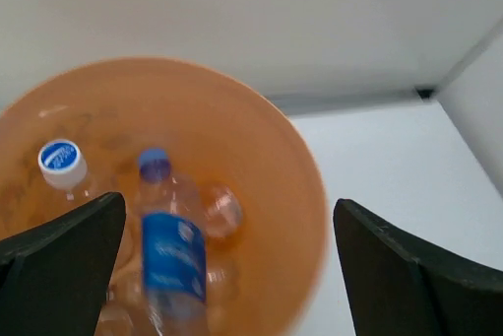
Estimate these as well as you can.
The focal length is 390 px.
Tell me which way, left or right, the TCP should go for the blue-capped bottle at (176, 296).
left
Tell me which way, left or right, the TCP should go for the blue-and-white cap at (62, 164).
left
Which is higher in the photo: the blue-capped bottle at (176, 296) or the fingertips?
the fingertips
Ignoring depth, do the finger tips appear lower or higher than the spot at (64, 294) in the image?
higher
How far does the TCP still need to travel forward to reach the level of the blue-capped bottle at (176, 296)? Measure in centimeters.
1.5 cm
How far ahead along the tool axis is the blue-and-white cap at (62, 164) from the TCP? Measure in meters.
0.092 m
